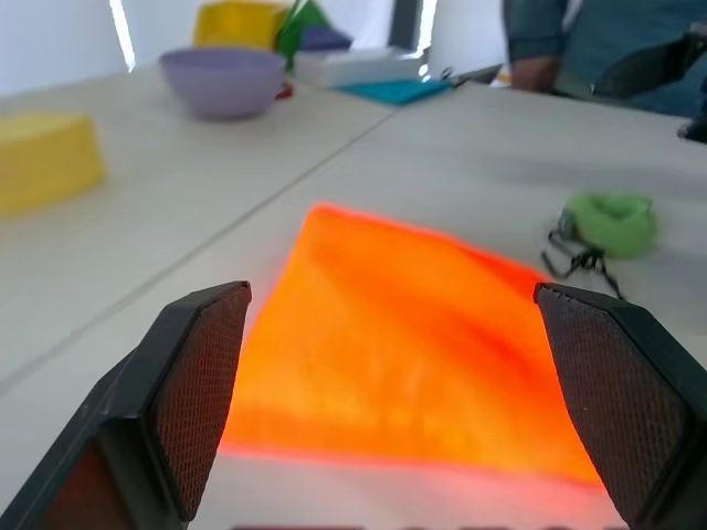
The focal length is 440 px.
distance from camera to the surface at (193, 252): 10.4 inches
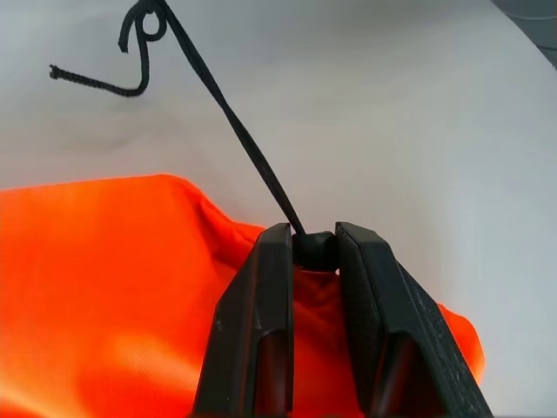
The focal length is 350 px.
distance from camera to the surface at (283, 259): 2.9 inches
